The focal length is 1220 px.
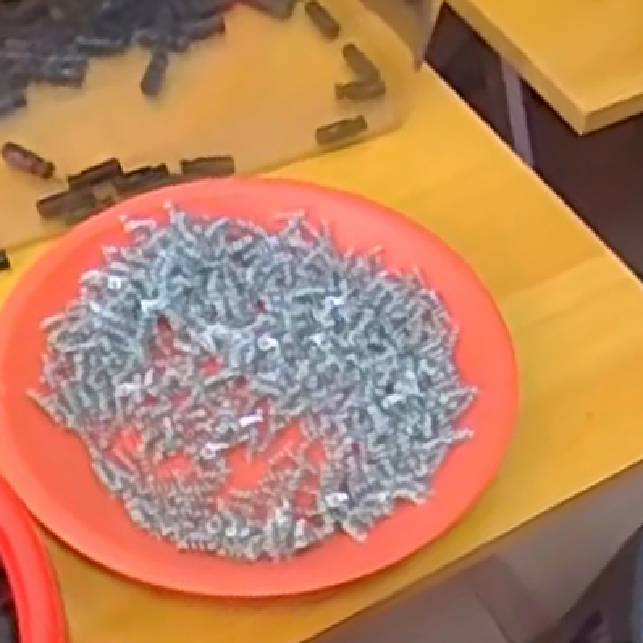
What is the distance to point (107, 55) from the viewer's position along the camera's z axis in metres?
0.61

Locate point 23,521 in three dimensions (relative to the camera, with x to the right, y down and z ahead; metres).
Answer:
(-0.101, 0.068, 0.415)

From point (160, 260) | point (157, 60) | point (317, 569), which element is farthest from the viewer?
point (157, 60)

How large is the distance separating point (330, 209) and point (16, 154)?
0.15 meters

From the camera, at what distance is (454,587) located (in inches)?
38.20

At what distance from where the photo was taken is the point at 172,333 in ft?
1.61

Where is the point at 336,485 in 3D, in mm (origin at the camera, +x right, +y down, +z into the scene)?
(6, 61, 449)

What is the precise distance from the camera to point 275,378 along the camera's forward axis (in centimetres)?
47.6

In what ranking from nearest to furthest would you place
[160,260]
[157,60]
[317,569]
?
[317,569] → [160,260] → [157,60]

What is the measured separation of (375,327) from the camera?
1.605ft

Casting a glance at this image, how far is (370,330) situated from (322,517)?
3.45 inches

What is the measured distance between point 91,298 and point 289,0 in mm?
237

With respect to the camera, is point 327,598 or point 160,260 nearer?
point 327,598

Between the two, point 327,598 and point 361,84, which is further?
point 361,84

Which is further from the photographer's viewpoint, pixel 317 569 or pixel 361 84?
pixel 361 84

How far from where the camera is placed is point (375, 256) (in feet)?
1.68

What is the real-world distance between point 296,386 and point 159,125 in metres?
0.17

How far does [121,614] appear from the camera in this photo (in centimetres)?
44.9

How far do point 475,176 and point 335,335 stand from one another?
0.437 feet

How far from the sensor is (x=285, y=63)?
2.010 feet

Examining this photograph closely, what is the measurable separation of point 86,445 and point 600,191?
102.9cm

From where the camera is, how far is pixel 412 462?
449mm

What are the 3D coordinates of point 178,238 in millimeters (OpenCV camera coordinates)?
(-59, -34, 507)
